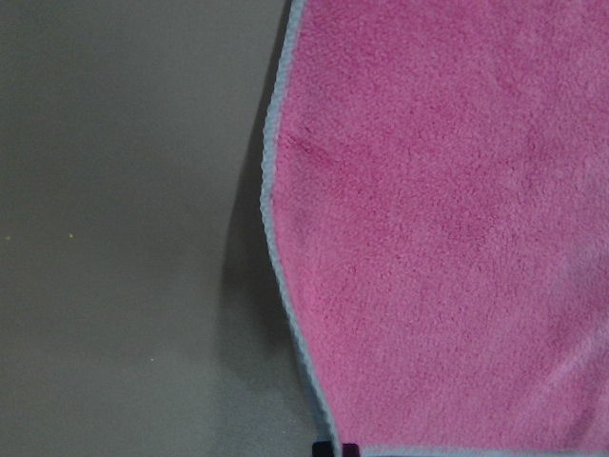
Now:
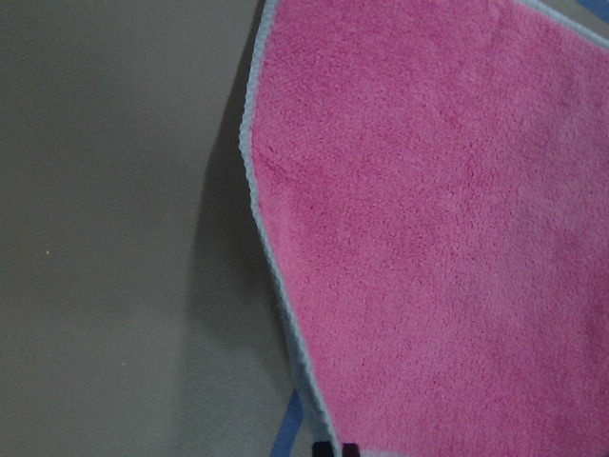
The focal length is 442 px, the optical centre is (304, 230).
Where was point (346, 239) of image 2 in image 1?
[398, 224]
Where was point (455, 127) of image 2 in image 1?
[514, 95]
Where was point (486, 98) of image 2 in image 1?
[547, 61]
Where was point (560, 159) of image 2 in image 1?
out of view
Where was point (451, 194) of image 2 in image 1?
[511, 170]
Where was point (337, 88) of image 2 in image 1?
[383, 56]
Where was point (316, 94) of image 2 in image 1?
[361, 65]
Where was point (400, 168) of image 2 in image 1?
[454, 144]
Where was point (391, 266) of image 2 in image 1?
[448, 252]
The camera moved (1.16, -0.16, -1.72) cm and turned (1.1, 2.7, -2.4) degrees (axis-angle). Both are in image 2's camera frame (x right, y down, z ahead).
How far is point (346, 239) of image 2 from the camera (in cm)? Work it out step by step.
Same point in image 1: (398, 224)
Lens distortion: small
Corrected for the turn = (398, 224) rotated by (-1.1, -2.7, 2.4) degrees = (376, 236)
Shift in x = 376 - 346 = 30 px
Pixels from centre = 376 - 304 = 72 px
Depth = (focal length * move right - pixels from centre * move ahead) / shift = (442 * 1.16 - 72 * (-1.72)) / 30 = (512.72 - (-123.84)) / 30 = 636.56 / 30 = 21.2 cm
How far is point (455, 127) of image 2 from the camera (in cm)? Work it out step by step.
Same point in image 1: (514, 95)
Lens distortion: small
Corrected for the turn = (514, 95) rotated by (-1.1, -2.7, 2.4) degrees = (493, 115)
Shift in x = 493 - 455 = 38 px
Pixels from centre = 493 - 304 = 189 px
Depth = (focal length * move right - pixels from centre * move ahead) / shift = (442 * 1.16 - 189 * (-1.72)) / 38 = (512.72 - (-325.08)) / 38 = 837.8 / 38 = 22.0 cm
